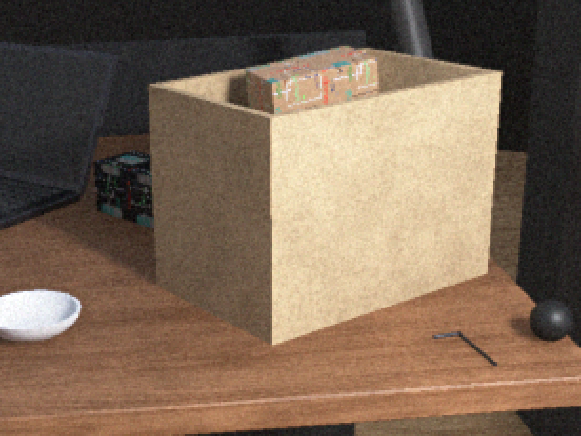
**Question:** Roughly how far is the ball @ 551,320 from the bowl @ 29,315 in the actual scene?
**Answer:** Taking depth into account, the ball @ 551,320 and the bowl @ 29,315 are 0.51m apart.

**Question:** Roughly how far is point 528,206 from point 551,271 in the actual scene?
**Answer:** Taking depth into account, point 528,206 and point 551,271 are 0.17m apart.

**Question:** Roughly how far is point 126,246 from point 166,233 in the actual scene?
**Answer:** Taking depth into account, point 126,246 and point 166,233 are 0.17m apart.

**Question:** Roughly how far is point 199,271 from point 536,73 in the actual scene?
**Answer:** Taking depth into account, point 199,271 and point 536,73 are 1.37m apart.

